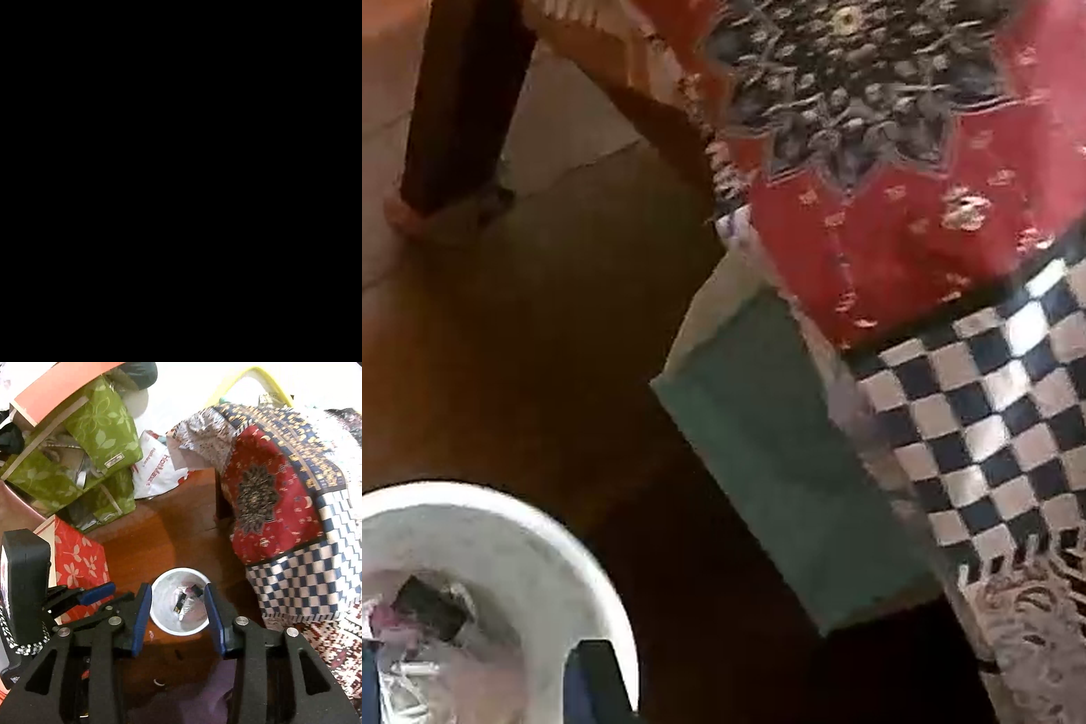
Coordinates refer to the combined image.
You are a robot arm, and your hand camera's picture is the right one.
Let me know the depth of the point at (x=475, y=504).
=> 37.6 centimeters
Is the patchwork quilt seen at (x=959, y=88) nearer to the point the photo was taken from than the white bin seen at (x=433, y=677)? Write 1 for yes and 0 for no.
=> 1
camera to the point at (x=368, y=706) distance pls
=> 9.9 centimeters
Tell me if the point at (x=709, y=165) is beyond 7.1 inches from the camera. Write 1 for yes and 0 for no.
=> 1
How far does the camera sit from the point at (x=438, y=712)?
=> 47.7 centimeters
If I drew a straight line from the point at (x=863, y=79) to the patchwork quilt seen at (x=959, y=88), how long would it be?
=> 3.4 centimeters
